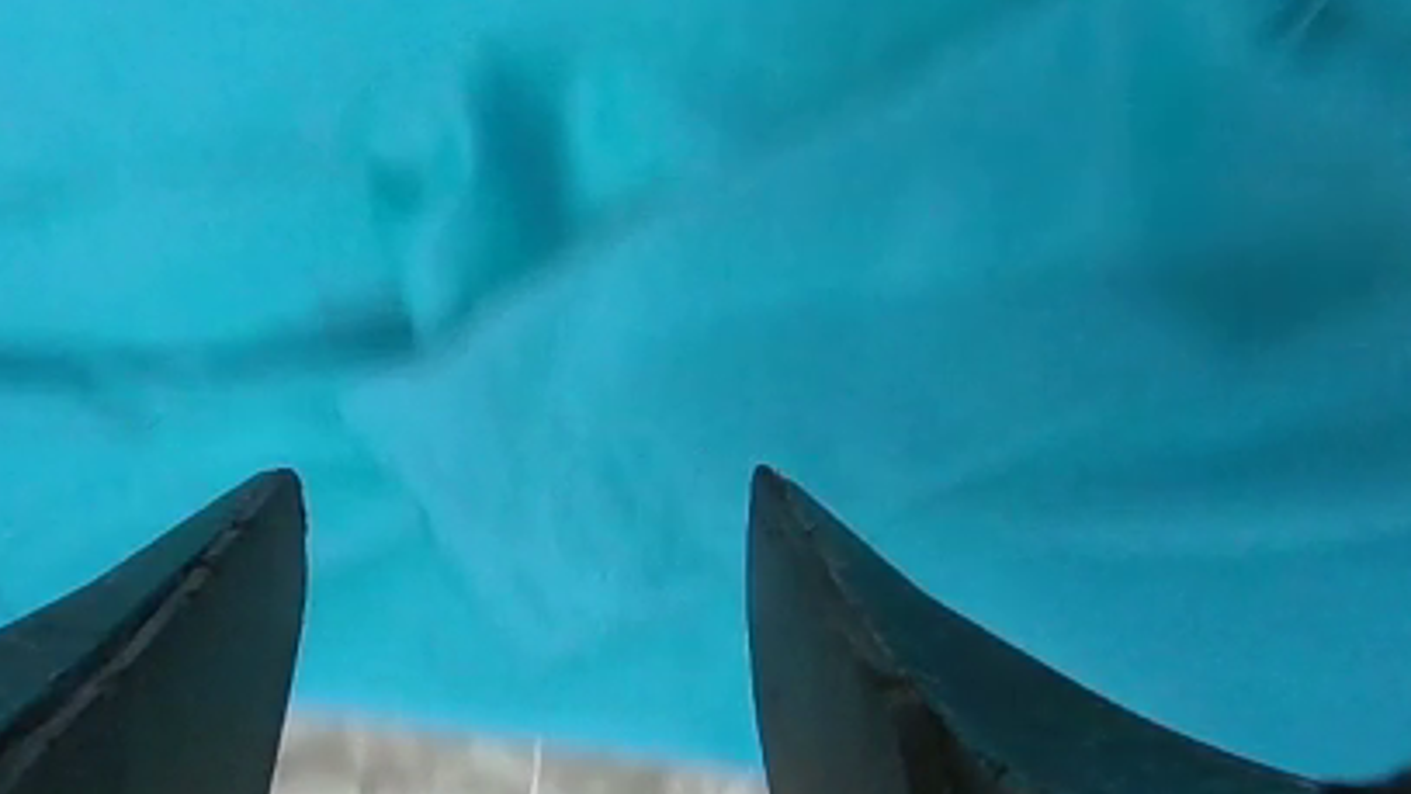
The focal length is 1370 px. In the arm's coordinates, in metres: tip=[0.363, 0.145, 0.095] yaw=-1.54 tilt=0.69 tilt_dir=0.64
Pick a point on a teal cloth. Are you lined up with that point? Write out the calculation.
Teal cloth: pixel (514, 22)
Going straight down, the gripper lands at: (753, 311)
Gap right in the image ≈ -0.043 m
Gap up in the image ≈ 0.043 m
Image right, in the arm's axes = (cos(yaw), sin(yaw)) = (cos(-1.54), sin(-1.54)) = (0.031, -1.000)
Image up, in the arm's axes = (-sin(yaw), cos(yaw)) = (1.000, 0.031)
Move = gap right × image right + gap up × image up = -0.043 × (0.031, -1.000) + 0.043 × (1.000, 0.031) = (0.042, 0.044) m
Target = tip + move = (0.363, 0.145) + (0.042, 0.044) = (0.405, 0.189) m
Distance to move = √(0.042² + 0.044²) = 0.061 m
Lined up (within 0.02 m)? 0.061 ≥ 0.02, so no
